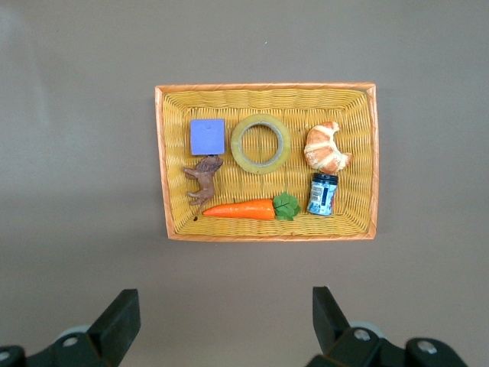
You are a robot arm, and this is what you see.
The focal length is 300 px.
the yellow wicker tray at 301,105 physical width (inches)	15.6
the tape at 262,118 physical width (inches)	4.4
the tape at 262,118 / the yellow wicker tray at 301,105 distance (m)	0.080
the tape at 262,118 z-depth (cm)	56.5
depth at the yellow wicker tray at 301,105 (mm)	569
